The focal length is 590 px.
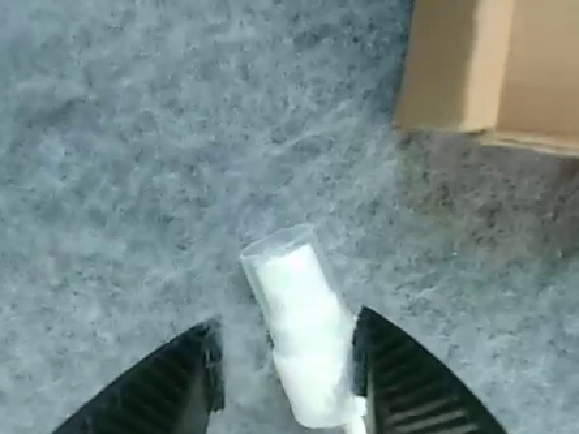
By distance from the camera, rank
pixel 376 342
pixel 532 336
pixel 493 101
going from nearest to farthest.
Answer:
pixel 493 101 → pixel 376 342 → pixel 532 336

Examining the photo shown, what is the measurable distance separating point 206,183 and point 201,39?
31 millimetres

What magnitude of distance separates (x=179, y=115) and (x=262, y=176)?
0.023 m

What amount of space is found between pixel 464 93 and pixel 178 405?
0.234ft

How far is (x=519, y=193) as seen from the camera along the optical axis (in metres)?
0.141

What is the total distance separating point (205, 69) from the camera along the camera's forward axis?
131mm

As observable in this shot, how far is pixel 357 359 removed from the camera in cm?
12.2

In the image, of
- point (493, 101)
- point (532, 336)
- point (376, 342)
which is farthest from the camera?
point (532, 336)

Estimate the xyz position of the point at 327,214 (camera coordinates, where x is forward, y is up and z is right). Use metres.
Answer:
(0.138, 0.001, 0.009)

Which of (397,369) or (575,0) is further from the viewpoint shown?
(575,0)

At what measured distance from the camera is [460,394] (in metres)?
0.102

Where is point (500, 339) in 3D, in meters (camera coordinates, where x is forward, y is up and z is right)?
(0.147, -0.030, 0.051)

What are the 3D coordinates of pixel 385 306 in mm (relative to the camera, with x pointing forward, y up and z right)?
(143, -22, 23)

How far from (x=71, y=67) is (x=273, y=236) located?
0.192 feet

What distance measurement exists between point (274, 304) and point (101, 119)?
2.22 inches

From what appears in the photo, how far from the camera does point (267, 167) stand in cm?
13.5

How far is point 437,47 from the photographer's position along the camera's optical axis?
4.23 inches

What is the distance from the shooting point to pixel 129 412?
99mm

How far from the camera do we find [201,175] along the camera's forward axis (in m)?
0.134

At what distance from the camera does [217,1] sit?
0.129 meters

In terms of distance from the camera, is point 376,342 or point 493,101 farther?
point 376,342

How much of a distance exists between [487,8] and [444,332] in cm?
8.0

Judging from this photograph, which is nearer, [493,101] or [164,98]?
[493,101]
